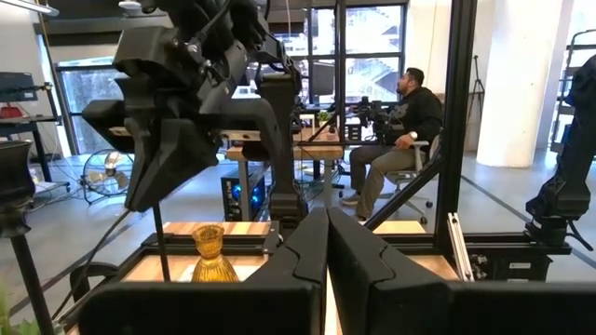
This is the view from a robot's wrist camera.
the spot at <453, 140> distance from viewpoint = 0.72 m
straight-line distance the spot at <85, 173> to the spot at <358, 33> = 4.12 m
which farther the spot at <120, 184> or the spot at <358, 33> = the spot at <358, 33>
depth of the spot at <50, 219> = 3.10 m
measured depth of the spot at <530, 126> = 3.66 m
